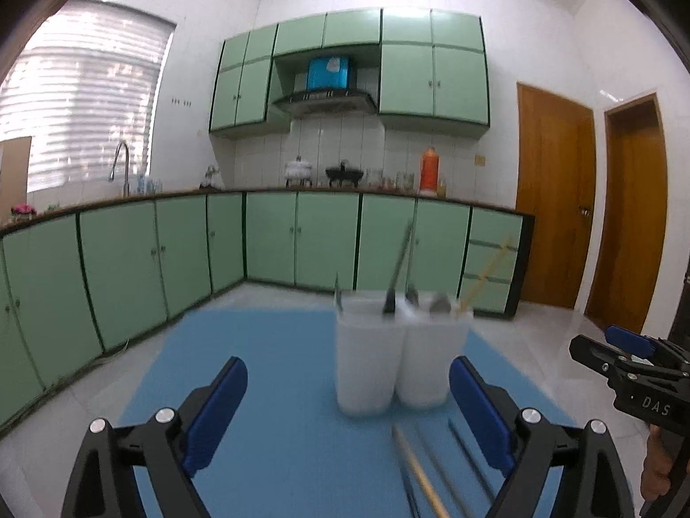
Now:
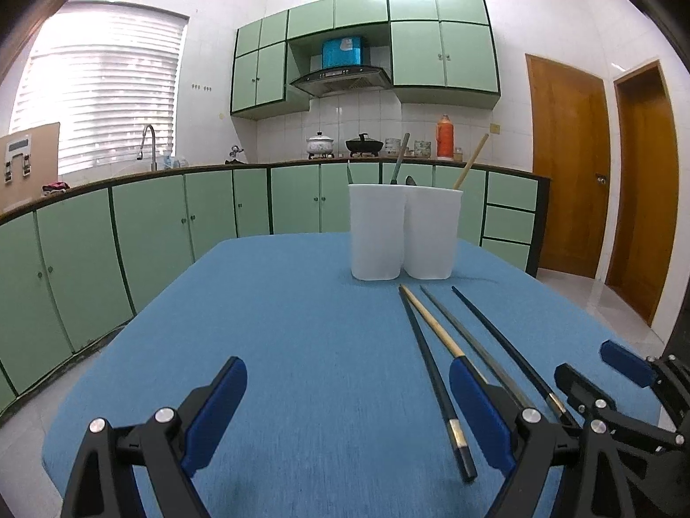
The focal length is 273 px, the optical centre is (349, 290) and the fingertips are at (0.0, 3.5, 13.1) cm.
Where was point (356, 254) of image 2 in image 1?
[342, 380]
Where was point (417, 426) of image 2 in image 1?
out of view
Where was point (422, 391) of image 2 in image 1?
out of view
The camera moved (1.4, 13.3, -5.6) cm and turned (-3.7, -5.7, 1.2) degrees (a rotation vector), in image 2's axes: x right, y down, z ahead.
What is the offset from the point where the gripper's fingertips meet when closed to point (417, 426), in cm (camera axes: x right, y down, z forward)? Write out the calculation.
In image 1: out of view, so can't triangulate
Depth by eye ≈ 13.9 cm
Right of the camera ≈ 3.9 cm
Down from the camera ≈ 7.8 cm
From the fingertips = (right, down, depth) − fingertips = (3.9, 7.8, 13.9) − (0.0, 3.5, 13.1) = (3.9, 4.3, 0.8) cm
Is that point where the fingertips would close? no
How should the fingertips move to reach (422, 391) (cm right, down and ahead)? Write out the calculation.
In image 1: out of view, so can't triangulate
Depth by eye ≈ 16.6 cm
Right of the camera ≈ 4.8 cm
Down from the camera ≈ 6.6 cm
From the fingertips = (right, down, depth) − fingertips = (4.8, 6.6, 16.6) − (0.0, 3.5, 13.1) = (4.8, 3.1, 3.5) cm
Is that point where the fingertips would close? no
